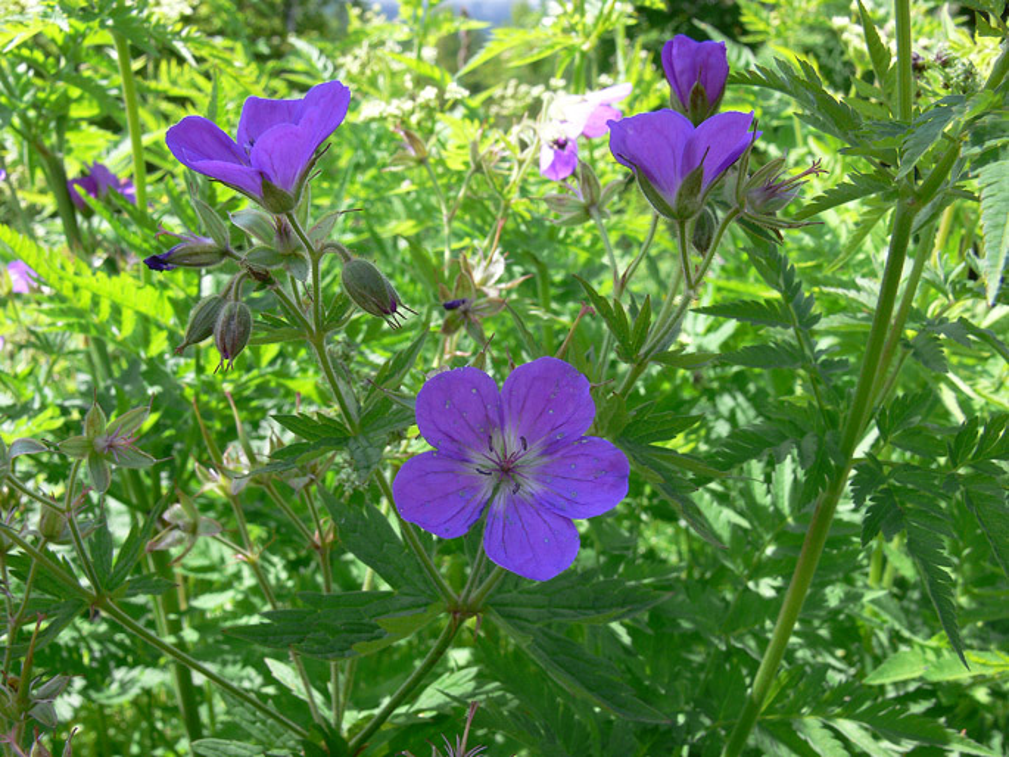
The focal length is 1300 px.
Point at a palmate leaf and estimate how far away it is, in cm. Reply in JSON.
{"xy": [342, 623], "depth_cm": 18.4}
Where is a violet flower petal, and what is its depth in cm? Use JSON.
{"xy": [439, 494], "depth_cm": 17.3}
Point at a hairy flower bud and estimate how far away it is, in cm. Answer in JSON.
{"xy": [371, 290], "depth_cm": 16.9}
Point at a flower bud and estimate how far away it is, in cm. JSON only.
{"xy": [189, 254], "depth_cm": 16.8}
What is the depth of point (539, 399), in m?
0.173
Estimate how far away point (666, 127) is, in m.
0.167
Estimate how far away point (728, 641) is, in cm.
25.2
